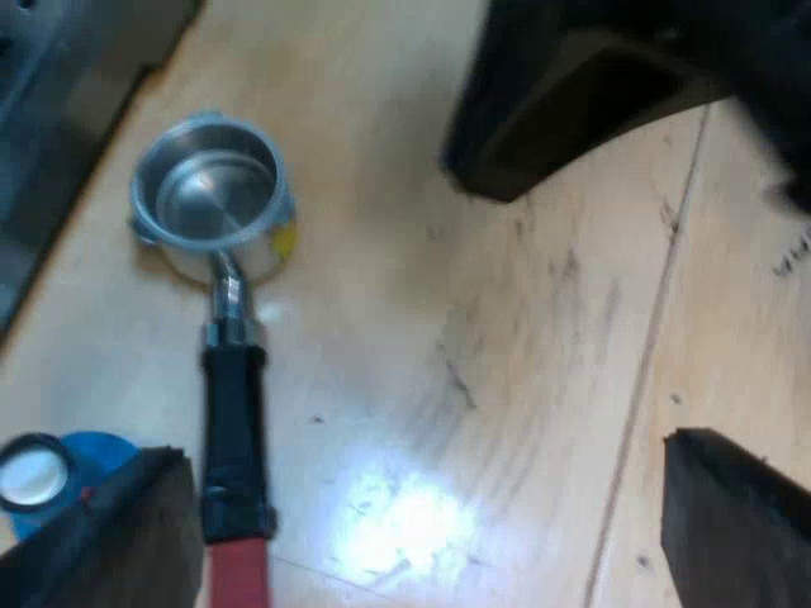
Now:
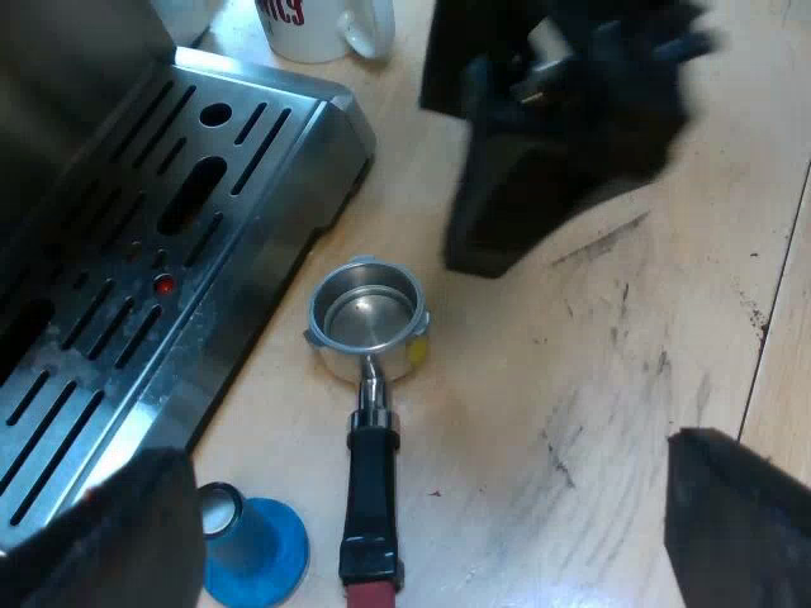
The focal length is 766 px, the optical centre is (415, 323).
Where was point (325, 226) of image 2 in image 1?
[155, 61]
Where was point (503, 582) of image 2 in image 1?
[397, 520]
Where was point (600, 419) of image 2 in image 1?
[503, 329]
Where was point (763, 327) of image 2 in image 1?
[673, 225]
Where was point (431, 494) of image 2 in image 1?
[310, 421]
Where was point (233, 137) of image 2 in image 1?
out of view
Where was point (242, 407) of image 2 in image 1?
[51, 308]
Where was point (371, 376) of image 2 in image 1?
[227, 274]
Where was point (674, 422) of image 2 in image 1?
[581, 334]
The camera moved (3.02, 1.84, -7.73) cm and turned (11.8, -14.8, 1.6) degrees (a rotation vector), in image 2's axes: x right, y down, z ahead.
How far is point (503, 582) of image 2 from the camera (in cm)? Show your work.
Match in image 1: (397, 520)
Lens distortion: small
With the camera's turn undone = (397, 520) rotated by (-11.8, 14.8, -1.6) degrees = (614, 708)
Parallax in y = 708 − 582 = 126 px
Pixels from centre = 708 − 323 = 385 px
Depth = (focal length × move down − pixels from centre × move ahead) / parallax = (766 × 1.84 − 385 × (-7.73)) / 126 = (1409.44 − (-2976.05)) / 126 = 4385.49 / 126 = 34.8 cm
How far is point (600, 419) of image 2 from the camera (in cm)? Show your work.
Match in image 1: (503, 329)
Lens distortion: small
With the camera's turn undone = (503, 329) rotated by (-11.8, 14.8, -1.6) degrees = (722, 490)
Parallax in x = 722 − 600 = 122 px
Pixels from centre = 722 − 415 = 307 px
Depth = (focal length × move right − pixels from centre × move ahead) / parallax = (766 × 3.02 − 307 × (-7.73)) / 122 = (2313.32 − (-2373.11)) / 122 = 4686.43 / 122 = 38.4 cm
